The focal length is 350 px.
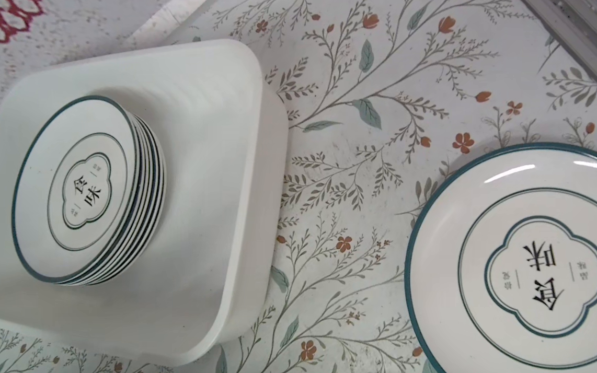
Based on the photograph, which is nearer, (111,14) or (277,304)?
(277,304)

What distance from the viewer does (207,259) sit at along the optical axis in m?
0.368

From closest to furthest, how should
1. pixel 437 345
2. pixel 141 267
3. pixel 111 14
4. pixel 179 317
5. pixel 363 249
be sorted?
pixel 437 345
pixel 363 249
pixel 179 317
pixel 141 267
pixel 111 14

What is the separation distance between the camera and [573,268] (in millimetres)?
207

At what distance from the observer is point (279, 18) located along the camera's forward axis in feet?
1.340

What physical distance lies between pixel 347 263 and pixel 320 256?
2.8 centimetres

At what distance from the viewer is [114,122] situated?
41.4 cm

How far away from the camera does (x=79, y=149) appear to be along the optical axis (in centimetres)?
43.8

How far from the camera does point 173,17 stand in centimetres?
50.8

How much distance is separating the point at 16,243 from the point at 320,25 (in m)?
0.379

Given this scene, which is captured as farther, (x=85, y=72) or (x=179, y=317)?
(x=85, y=72)

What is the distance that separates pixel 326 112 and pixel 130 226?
0.214 meters

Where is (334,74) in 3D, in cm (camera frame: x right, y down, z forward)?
(3.8, -10.0, 35.3)

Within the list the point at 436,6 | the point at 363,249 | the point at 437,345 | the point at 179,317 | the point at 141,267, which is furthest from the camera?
the point at 141,267

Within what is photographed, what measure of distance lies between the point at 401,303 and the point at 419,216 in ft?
0.220

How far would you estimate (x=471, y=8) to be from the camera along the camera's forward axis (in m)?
0.299

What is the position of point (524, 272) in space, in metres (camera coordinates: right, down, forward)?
(0.163, 0.057, 0.222)

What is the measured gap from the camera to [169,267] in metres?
0.388

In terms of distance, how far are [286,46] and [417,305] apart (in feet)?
0.918

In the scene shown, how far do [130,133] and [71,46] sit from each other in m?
0.188

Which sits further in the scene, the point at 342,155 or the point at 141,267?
the point at 141,267

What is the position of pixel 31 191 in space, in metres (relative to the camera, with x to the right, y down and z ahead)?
(-0.284, 0.011, 0.452)

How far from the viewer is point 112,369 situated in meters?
0.395
